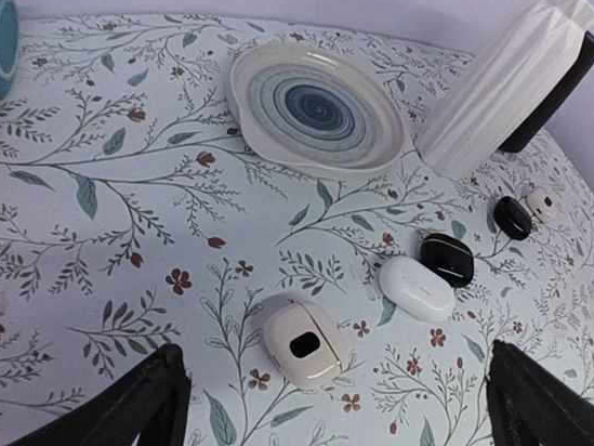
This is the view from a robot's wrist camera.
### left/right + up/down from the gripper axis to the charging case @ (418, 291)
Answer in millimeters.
right 59 millimeters, down 98 millimeters

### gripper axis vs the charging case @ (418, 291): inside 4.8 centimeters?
no

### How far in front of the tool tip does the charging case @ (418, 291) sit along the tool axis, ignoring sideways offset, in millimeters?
138 millimeters

